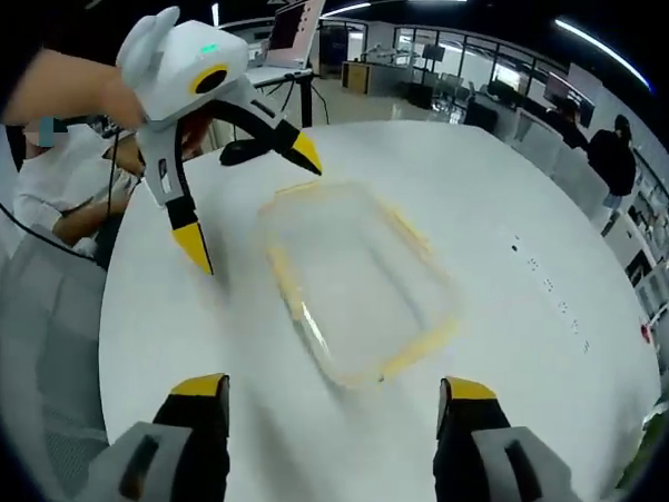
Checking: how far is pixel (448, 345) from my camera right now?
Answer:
Pixel (448, 345) sits about 19.2 cm away.
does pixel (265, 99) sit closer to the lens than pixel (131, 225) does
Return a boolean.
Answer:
True
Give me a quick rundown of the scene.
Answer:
A person is holding a white and black gripper with yellow tips over a white table, with a clear, yellow-edged container in front of it. Two more yellow-tipped jaws come in from the bottom of the view. Behind is an office-like room with desks, strip lights and a few people.
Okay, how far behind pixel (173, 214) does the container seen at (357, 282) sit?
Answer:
9.2 cm farther.
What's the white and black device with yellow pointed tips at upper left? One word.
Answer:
Gripper
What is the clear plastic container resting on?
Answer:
It's resting on the white table.
